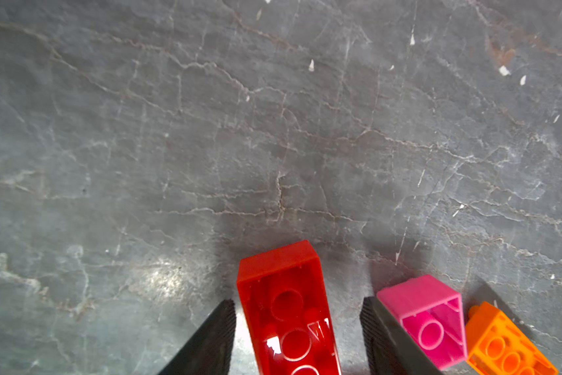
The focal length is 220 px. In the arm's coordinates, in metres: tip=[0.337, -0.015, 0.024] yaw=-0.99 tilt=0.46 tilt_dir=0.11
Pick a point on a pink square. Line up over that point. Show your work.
Pink square: pixel (423, 303)
Spot straight below the gripper: (299, 314)
Error right in the image ≈ 0.055 m
Error up in the image ≈ 0.001 m
Image right, in the arm's axes = (cos(yaw), sin(yaw)) = (cos(-0.99), sin(-0.99)) = (0.549, -0.836)
Image up, in the arm's axes = (-sin(yaw), cos(yaw)) = (0.836, 0.549)
Move = error right · image right + error up · image up = 0.055 · (0.549, -0.836) + 0.001 · (0.836, 0.549) = (0.031, -0.045) m
Target = tip + move = (0.337, -0.015) + (0.031, -0.045) = (0.368, -0.060) m
Distance to move = √(0.031² + (-0.045)²) = 0.055 m
Already lined up (within 0.02 m)? 0.055 ≥ 0.02, so no
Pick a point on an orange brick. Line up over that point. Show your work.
Orange brick: pixel (504, 357)
Spot straight below the gripper: (299, 314)
Error right in the image ≈ 0.116 m
Error up in the image ≈ -0.040 m
Image right, in the arm's axes = (cos(yaw), sin(yaw)) = (cos(-0.99), sin(-0.99)) = (0.549, -0.836)
Image up, in the arm's axes = (-sin(yaw), cos(yaw)) = (0.836, 0.549)
Move = error right · image right + error up · image up = 0.116 · (0.549, -0.836) + (-0.040) · (0.836, 0.549) = (0.030, -0.119) m
Target = tip + move = (0.337, -0.015) + (0.030, -0.119) = (0.367, -0.134) m
Distance to move = √(0.030² + (-0.119)²) = 0.123 m
Already lined up (within 0.02 m)? 0.123 ≥ 0.02, so no
